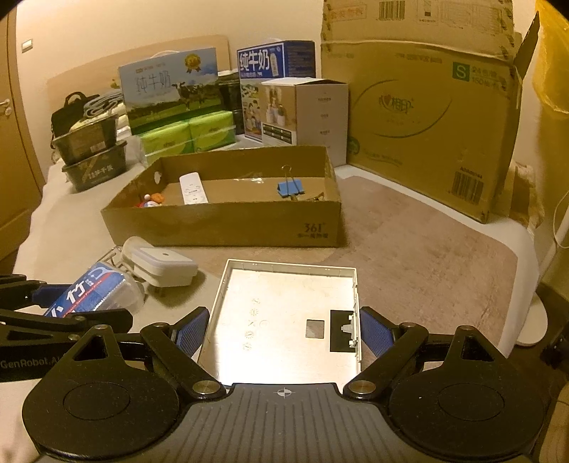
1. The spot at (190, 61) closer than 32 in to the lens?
Yes
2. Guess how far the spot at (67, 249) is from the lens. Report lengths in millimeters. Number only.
355
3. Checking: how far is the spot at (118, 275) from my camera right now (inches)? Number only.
6.4
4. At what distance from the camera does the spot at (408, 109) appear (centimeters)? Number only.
37.6
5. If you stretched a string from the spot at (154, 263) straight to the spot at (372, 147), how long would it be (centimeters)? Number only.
44.0
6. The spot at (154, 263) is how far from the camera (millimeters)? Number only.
241
